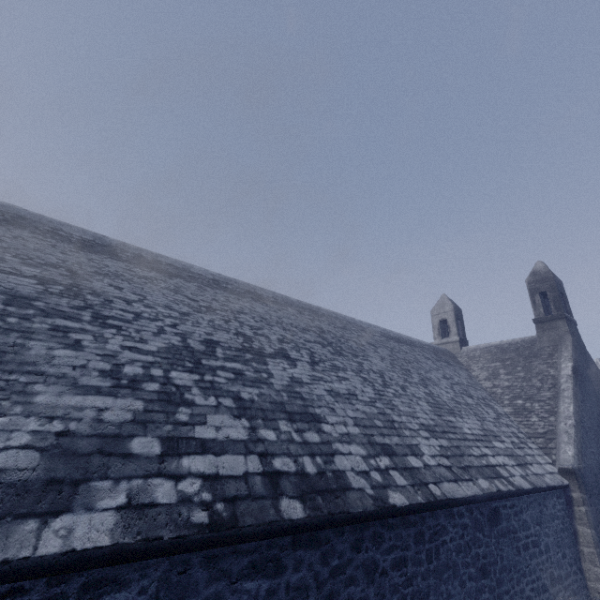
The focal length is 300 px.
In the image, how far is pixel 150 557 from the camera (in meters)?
2.75

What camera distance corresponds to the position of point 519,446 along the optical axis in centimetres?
959

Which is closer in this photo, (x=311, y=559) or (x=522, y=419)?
(x=311, y=559)

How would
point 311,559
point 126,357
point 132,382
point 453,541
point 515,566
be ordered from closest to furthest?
1. point 311,559
2. point 132,382
3. point 126,357
4. point 453,541
5. point 515,566

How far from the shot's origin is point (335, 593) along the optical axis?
3865 millimetres

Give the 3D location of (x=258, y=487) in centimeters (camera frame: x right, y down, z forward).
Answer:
(-53, 239, 381)

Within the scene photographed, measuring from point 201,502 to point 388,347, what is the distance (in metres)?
11.3

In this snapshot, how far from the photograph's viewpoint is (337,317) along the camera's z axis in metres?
14.3

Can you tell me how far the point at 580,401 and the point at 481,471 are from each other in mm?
7864

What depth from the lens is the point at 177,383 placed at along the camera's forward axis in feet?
16.0

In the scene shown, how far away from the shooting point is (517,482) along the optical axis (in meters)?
7.23

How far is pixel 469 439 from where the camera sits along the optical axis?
826cm

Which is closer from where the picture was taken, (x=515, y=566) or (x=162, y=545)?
(x=162, y=545)

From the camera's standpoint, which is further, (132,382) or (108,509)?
(132,382)

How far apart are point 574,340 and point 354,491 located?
15518mm

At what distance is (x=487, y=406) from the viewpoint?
12.0 metres

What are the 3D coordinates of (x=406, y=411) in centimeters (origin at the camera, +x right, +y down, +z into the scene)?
(283, 296, 799)

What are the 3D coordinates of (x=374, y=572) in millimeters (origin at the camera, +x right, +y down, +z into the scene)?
(1068, 3901, 4297)

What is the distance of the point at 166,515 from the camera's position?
3021 mm

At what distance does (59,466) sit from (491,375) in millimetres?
17246

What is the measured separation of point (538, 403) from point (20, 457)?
15.5 metres

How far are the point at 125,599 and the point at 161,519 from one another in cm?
62

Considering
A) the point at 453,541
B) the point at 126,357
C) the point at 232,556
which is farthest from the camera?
the point at 453,541
